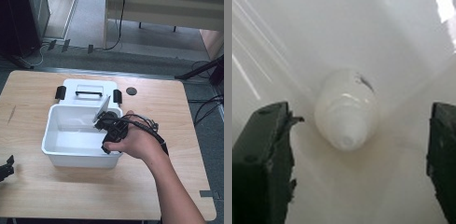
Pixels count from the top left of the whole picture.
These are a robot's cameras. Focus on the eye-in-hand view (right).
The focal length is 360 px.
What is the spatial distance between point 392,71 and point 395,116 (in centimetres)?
2.6

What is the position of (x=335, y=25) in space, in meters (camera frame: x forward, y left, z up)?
(0.206, 0.005, 0.050)

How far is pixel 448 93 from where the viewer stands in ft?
0.637

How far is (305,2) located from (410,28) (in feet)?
0.203

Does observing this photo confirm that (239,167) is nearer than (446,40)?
Yes

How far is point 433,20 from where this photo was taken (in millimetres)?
205

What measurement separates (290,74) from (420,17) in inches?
3.22

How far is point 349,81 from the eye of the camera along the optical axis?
0.184 metres

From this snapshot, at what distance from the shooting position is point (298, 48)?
0.684 ft

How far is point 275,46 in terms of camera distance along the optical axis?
0.208m

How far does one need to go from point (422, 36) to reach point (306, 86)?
7.3cm

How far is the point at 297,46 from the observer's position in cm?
20.8

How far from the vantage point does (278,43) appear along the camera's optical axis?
0.683ft

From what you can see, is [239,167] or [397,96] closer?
[239,167]

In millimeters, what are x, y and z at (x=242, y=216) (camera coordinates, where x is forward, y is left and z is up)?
(75, 21, -22)

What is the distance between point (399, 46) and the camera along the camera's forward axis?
208 mm

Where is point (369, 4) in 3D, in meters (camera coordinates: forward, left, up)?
(0.203, -0.014, 0.061)

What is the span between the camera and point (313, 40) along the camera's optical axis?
0.208 metres

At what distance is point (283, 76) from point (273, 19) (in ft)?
0.111

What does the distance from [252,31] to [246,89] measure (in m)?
0.034
